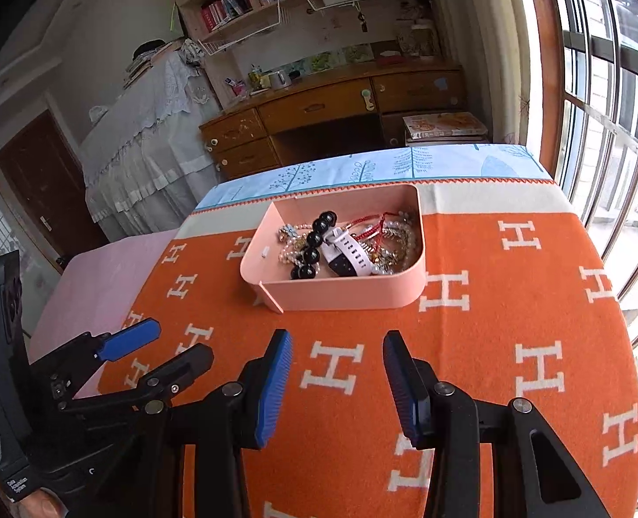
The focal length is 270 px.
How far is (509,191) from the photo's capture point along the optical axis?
0.922 feet

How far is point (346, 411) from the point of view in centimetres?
18.3

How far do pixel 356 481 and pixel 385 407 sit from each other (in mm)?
63

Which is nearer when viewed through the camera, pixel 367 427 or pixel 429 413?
pixel 429 413

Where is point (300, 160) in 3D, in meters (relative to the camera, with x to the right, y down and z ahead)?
(-0.096, -0.505, 1.322)

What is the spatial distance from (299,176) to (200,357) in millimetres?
391

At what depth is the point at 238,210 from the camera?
0.460 meters

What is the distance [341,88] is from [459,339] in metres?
1.005

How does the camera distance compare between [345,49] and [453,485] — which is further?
[345,49]

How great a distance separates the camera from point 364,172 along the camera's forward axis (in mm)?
414

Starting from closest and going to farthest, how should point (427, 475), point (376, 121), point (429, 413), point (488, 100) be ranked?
point (429, 413)
point (427, 475)
point (488, 100)
point (376, 121)

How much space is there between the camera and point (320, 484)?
0.482 ft

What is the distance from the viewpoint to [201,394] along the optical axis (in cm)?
23.1

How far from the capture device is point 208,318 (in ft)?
0.993

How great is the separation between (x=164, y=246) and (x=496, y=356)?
0.882m

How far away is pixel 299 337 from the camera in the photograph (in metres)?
0.245

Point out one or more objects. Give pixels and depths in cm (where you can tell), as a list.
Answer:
- orange H-patterned blanket (479, 344): 18.1 cm
- white watch (347, 252): 23.0 cm
- black bead bracelet (312, 245)
- pink tray (347, 294): 23.0 cm

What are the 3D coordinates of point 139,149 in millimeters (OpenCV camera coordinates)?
(-1065, -653, 1243)
